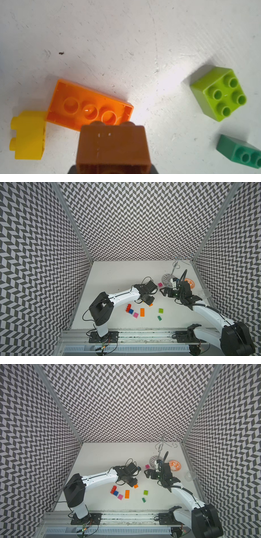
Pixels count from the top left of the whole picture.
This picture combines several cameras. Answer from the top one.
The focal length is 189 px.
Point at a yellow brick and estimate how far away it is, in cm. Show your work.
Location: (27, 134)
Edge pixels: (16, 134), (45, 136)
Span in the image = sqrt((45 - 16)^2 + (136 - 134)^2) = 29 px
Actual span: about 2.2 cm
Depth = focal length * actual span / span in the image = 189 * 2.2 / 29 = 14.3 cm
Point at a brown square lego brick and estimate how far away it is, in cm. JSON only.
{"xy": [112, 152], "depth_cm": 8.4}
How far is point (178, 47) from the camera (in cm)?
17.2
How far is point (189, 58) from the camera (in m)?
0.174
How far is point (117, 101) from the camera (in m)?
0.156
